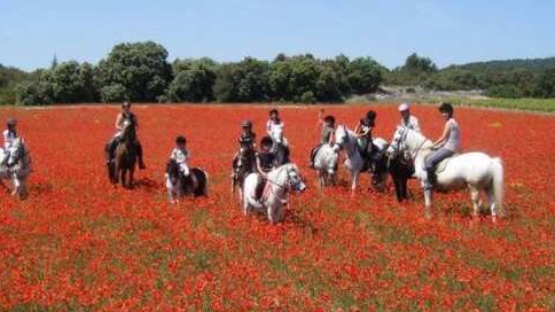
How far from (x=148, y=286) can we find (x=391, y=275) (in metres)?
3.64

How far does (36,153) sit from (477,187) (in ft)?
64.3

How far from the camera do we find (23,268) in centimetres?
986

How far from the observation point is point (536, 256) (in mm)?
10590

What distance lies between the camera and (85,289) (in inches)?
338

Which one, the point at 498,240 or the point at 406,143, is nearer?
the point at 498,240

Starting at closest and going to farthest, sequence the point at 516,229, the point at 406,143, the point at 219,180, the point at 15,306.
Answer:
the point at 15,306 < the point at 516,229 < the point at 406,143 < the point at 219,180

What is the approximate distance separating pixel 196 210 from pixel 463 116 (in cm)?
3784

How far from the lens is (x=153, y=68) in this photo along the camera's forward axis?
76.4 metres

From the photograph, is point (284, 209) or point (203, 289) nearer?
point (203, 289)

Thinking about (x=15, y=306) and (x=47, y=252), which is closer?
(x=15, y=306)

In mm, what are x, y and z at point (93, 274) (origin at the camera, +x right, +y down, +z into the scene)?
(-2796, 1803, 9585)

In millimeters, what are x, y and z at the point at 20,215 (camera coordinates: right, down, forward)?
(-5518, 1265, 13528)

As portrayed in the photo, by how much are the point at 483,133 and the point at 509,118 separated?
11.7 meters

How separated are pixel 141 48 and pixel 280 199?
6884cm

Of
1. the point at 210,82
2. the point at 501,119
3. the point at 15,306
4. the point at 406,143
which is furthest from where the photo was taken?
the point at 210,82

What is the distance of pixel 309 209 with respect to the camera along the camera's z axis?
563 inches

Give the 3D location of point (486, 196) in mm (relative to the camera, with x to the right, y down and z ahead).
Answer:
(4872, 950, 14867)

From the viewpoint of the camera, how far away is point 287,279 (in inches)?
375

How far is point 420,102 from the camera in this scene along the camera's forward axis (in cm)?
7046

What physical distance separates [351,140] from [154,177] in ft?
22.5

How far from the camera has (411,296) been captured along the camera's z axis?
8.48 m

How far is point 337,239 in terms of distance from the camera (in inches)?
465
